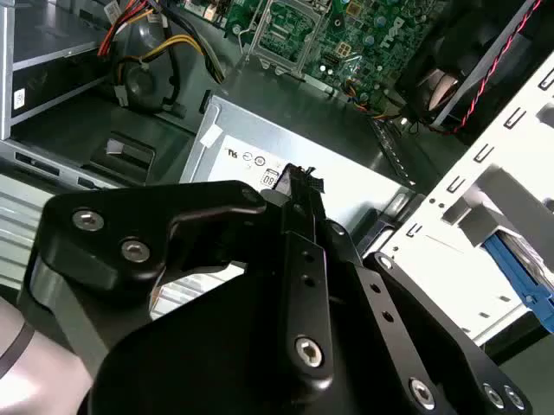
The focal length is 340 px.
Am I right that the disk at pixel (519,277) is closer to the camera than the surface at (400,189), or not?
no

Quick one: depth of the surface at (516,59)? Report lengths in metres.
roughly 0.169 metres

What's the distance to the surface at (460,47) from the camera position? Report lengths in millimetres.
roughly 201 millimetres

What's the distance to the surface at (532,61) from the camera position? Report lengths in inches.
roughly 6.5 inches

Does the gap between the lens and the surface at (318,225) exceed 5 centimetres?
yes

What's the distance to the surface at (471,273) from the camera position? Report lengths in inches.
roughly 18.1 inches

